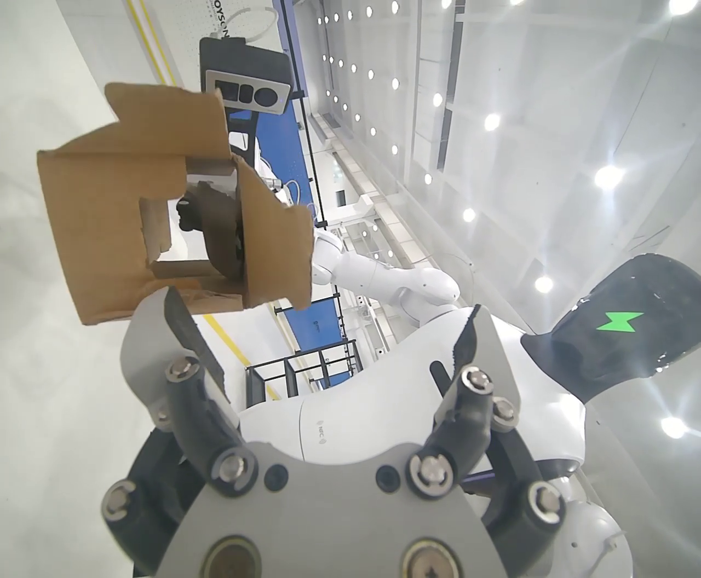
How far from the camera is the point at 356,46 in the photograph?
18.649 feet

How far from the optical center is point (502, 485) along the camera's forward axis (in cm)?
6.7

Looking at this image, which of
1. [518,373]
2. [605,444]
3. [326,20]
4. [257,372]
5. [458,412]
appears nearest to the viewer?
[458,412]

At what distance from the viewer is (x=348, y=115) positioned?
690.0cm

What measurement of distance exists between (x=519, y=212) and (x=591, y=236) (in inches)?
37.62

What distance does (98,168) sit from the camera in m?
0.101

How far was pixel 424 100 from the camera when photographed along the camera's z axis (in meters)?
4.640

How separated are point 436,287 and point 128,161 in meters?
0.562

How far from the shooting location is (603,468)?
10.626 ft

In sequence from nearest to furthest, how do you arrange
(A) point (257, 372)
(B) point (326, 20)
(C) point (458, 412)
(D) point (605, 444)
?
1. (C) point (458, 412)
2. (A) point (257, 372)
3. (D) point (605, 444)
4. (B) point (326, 20)

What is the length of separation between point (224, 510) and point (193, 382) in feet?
0.111

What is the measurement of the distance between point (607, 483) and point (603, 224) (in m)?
3.527

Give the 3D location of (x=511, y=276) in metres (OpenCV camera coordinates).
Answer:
(2.904, -0.282, 4.213)

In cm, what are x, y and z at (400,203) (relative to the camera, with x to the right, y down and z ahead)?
(156.3, -216.8, 624.4)

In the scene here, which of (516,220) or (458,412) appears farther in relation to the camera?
(516,220)

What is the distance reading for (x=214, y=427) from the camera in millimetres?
63

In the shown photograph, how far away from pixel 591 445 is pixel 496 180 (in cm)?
408.1

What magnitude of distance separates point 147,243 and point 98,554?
34.9cm

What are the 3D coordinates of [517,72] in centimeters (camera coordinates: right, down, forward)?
(239.1, -289.1, 316.4)

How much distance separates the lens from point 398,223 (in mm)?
6394

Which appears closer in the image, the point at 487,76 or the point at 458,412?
the point at 458,412

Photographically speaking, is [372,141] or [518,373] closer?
[518,373]

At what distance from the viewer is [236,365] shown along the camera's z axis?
226.2 centimetres
